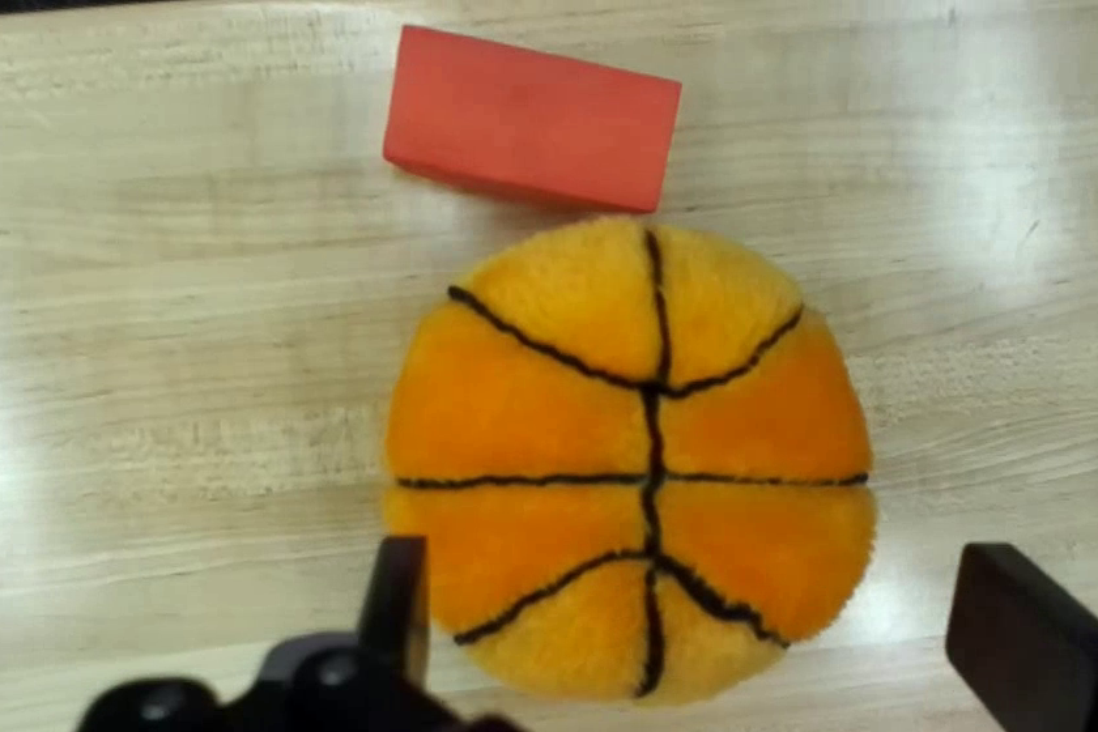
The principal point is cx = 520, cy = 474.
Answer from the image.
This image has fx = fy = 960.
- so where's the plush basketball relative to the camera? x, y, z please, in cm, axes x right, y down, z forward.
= [2.6, -0.7, 22.3]
